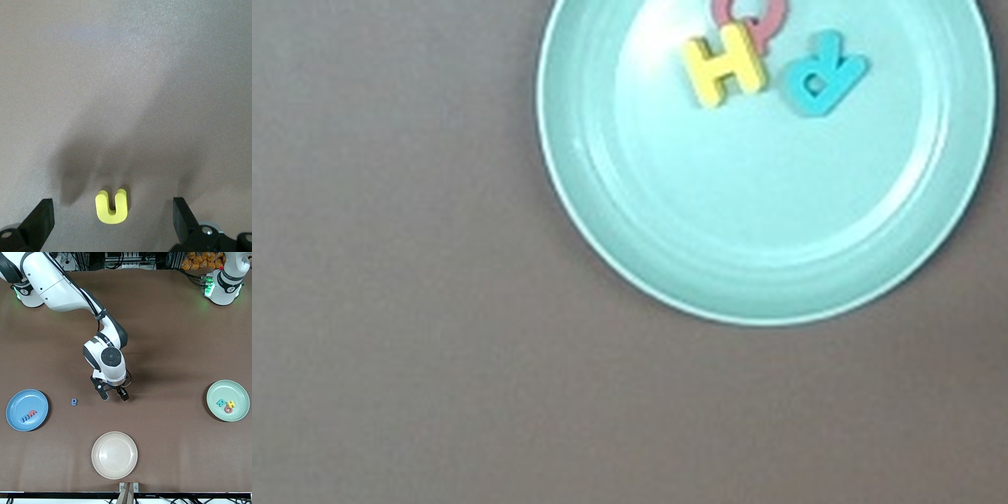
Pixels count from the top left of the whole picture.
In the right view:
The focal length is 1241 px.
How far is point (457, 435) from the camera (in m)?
0.60
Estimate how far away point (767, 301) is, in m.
0.56
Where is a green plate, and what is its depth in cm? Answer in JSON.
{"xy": [779, 234], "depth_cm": 56.8}
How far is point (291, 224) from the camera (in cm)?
58.5
